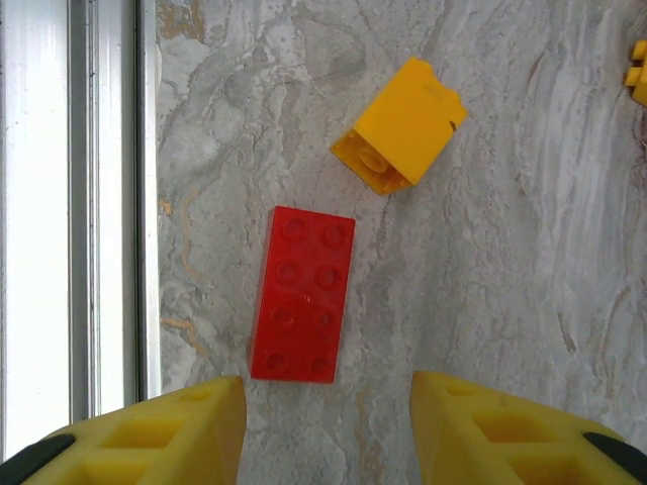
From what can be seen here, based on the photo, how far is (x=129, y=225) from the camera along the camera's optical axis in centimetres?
14.9

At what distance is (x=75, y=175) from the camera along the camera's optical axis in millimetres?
142

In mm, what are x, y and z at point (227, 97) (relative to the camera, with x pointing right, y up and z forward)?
(-39, 59, 160)

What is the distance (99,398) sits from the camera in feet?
0.475

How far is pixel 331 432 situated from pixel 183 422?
116 millimetres

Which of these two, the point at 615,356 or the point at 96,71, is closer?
the point at 96,71

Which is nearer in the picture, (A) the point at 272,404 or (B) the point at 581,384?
(A) the point at 272,404

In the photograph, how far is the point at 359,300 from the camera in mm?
174

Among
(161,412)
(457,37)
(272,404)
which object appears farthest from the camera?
(457,37)

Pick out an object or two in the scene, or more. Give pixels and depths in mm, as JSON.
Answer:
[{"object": "orange brick", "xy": [399, 123], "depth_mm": 145}, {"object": "flat red brick", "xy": [301, 294], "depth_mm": 150}, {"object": "metal rail", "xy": [101, 202], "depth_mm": 145}]

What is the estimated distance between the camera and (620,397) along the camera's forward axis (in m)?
0.213

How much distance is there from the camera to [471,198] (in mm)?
190

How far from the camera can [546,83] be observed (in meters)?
0.203

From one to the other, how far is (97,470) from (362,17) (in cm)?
18.6

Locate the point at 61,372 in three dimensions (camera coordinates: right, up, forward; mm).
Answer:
(-95, -46, 140)

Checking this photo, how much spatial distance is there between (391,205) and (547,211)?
0.288 feet

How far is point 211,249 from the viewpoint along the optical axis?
0.158m

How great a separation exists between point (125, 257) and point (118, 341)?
31 mm
